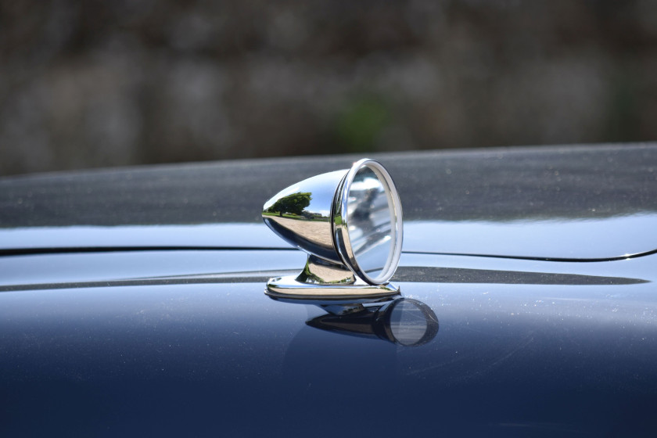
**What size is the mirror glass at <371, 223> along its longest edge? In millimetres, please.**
roughly 97 millimetres

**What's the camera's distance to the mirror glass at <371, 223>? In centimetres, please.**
roughly 100.5 centimetres

